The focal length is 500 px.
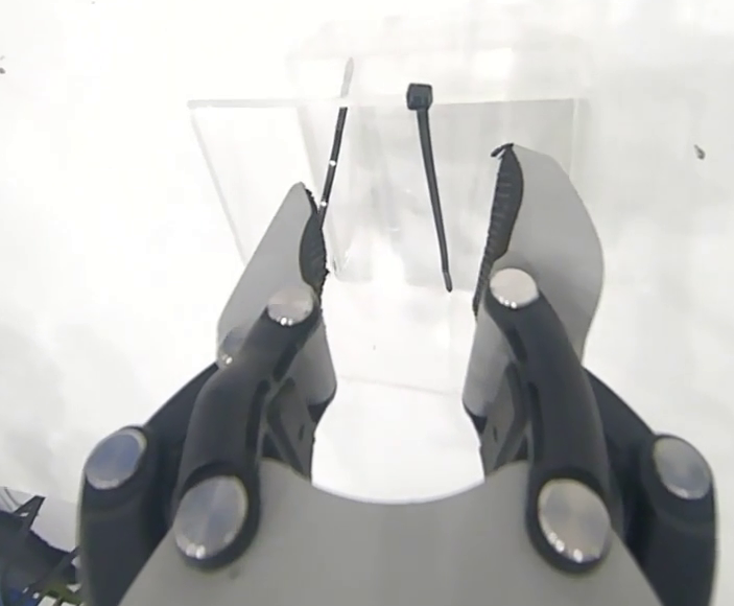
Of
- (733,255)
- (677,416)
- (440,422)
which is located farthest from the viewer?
(440,422)

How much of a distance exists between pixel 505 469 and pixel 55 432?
436 millimetres

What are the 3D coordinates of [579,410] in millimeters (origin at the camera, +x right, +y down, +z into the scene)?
(32, 15, 71)

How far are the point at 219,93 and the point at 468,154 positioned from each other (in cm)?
8.5

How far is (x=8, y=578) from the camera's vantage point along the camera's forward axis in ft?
8.08

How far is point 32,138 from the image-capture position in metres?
0.20

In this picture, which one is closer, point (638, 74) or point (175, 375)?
point (638, 74)

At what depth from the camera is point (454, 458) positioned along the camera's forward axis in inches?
9.78

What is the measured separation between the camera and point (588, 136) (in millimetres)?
119

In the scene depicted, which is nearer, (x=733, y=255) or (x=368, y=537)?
(x=368, y=537)

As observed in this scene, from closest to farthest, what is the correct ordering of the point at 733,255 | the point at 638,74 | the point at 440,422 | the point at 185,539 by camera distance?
the point at 185,539 < the point at 638,74 < the point at 733,255 < the point at 440,422

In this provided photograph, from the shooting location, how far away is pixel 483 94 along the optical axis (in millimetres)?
120

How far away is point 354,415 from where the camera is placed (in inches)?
10.02

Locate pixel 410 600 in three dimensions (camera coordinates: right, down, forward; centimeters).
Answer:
(0.6, 3.2, 6.1)

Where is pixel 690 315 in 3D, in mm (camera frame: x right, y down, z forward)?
(105, 3, 147)

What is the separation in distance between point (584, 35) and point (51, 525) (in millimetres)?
4355

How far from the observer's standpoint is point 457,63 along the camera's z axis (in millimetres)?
117

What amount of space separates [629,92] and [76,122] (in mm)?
196

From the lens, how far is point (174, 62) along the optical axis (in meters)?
0.15

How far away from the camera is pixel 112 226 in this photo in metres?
0.22

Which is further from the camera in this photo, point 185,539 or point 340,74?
point 340,74

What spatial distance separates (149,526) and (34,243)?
0.758 feet

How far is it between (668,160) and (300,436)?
0.11m
